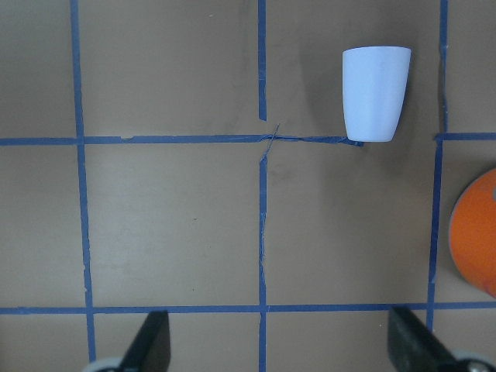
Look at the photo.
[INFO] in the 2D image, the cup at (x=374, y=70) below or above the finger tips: above
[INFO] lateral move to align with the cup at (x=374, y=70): right: 5 inches
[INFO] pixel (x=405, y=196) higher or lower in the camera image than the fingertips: higher
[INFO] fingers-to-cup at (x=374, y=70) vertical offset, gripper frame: up: 6 inches
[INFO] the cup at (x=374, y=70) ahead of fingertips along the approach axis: 10 inches
